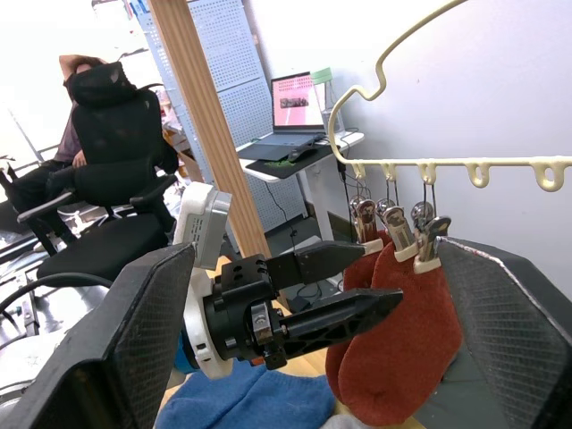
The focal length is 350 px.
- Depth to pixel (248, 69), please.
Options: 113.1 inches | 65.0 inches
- 65.0 inches
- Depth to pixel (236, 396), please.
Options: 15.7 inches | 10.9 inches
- 15.7 inches
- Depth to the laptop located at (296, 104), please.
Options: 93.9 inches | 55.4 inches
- 55.4 inches
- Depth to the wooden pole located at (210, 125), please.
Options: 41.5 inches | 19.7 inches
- 19.7 inches
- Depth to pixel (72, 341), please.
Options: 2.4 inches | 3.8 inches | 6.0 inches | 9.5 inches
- 2.4 inches
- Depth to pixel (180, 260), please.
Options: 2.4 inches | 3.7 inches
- 3.7 inches
